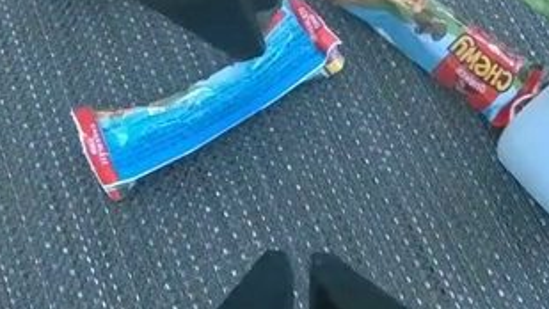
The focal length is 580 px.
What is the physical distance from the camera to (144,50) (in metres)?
0.29

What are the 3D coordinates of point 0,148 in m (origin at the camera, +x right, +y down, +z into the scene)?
(-0.126, -0.003, 0.260)

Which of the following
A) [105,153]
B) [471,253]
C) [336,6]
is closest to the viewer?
[105,153]

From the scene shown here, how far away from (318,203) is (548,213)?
0.11 meters

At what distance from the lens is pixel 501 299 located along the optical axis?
261mm

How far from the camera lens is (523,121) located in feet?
0.84

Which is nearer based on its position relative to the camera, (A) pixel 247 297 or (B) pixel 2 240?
(A) pixel 247 297

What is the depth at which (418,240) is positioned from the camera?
10.50 inches

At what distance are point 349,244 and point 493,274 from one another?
6.7 centimetres

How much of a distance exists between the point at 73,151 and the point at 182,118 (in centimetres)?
5.7

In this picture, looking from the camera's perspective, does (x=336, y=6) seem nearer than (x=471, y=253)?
No

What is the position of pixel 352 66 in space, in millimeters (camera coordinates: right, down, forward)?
(39, -44, 297)

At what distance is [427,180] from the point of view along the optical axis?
0.28 meters

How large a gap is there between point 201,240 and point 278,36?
99mm

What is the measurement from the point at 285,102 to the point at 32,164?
12.2 cm

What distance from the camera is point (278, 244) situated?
258 mm

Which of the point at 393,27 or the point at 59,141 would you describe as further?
the point at 393,27

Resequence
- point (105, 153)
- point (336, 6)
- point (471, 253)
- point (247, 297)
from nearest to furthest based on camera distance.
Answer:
point (247, 297) → point (105, 153) → point (471, 253) → point (336, 6)

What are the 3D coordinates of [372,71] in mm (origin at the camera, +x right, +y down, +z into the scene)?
(49, -41, 297)

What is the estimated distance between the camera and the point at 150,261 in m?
0.25

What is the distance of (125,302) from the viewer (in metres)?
0.24

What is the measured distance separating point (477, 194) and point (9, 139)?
22.1 centimetres

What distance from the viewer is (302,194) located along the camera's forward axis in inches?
10.56
